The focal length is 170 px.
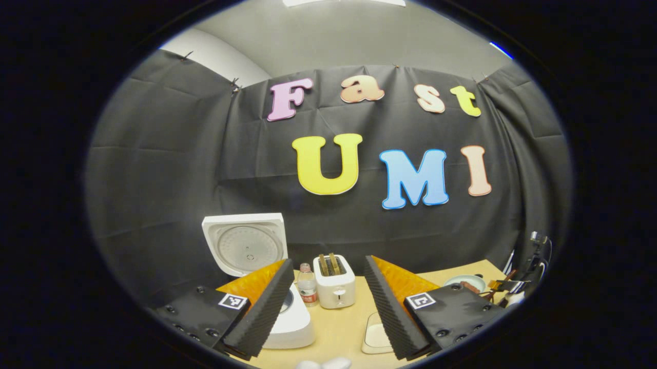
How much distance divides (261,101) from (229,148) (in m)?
0.435

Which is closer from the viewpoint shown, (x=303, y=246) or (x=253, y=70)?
(x=303, y=246)

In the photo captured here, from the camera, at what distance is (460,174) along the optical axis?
680mm

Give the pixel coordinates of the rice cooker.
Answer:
(292, 323)

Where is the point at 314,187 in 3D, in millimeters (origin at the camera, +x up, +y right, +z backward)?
(-5, -68, -828)

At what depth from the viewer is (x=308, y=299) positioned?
1.538 feet

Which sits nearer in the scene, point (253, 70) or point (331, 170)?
point (331, 170)

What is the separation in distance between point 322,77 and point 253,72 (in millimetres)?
2053

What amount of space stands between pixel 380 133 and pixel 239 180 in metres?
0.866

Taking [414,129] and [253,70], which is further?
[253,70]

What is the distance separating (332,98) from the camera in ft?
2.772

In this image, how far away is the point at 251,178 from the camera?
89.0 cm

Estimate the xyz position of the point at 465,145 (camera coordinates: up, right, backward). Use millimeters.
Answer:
(268, 794, -674)

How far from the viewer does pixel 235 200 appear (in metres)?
0.901

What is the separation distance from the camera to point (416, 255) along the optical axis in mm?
723

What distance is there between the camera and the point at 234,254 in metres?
0.429

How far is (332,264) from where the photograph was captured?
53.6 cm

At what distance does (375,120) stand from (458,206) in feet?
2.287
